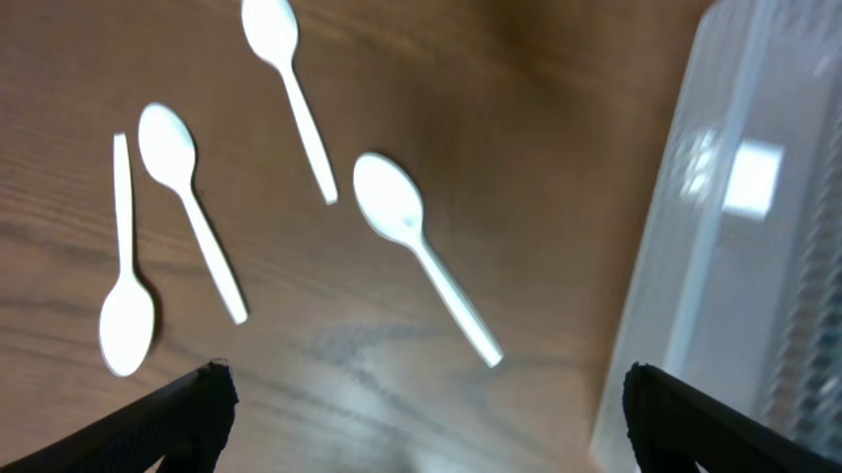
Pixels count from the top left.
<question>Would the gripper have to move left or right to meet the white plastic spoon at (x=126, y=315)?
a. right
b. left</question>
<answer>b.</answer>
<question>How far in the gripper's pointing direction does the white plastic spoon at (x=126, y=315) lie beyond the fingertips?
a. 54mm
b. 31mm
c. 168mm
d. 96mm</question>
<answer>c.</answer>
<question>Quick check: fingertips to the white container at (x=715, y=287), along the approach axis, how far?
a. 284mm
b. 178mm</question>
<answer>b.</answer>
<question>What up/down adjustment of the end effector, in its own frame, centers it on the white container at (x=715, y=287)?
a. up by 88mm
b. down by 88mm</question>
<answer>b.</answer>
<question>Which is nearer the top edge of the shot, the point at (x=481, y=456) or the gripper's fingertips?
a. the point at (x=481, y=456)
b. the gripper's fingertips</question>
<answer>b.</answer>
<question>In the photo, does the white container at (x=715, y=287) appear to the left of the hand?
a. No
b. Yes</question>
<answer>a.</answer>
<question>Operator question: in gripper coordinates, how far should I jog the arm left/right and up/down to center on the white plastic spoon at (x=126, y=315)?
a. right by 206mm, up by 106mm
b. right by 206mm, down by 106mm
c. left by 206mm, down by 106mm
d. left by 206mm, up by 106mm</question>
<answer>c.</answer>
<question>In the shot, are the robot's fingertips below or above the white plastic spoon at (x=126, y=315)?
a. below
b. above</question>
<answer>a.</answer>
